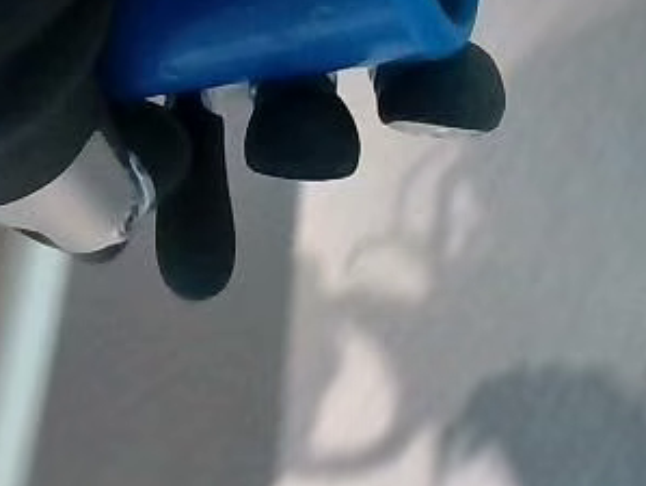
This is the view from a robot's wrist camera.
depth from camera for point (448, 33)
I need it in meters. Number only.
0.089
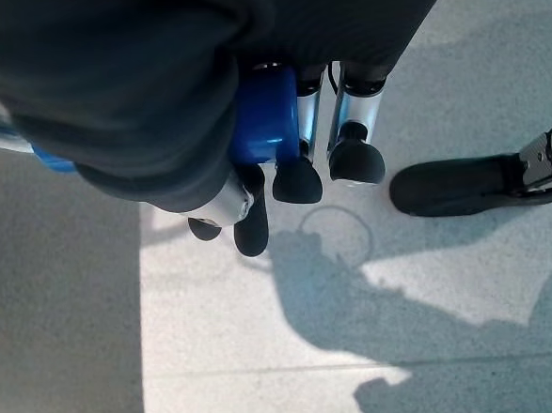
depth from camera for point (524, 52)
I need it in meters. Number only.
0.440
